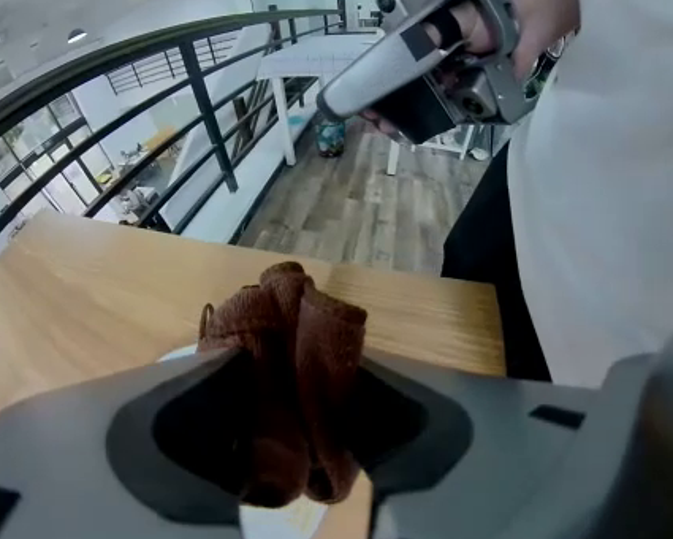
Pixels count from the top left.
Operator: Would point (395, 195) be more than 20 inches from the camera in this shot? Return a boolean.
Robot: True
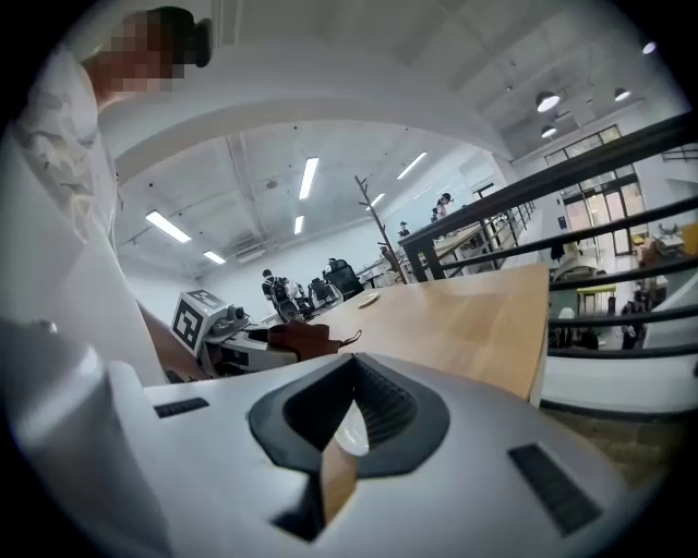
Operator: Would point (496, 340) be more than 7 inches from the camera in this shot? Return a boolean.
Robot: True
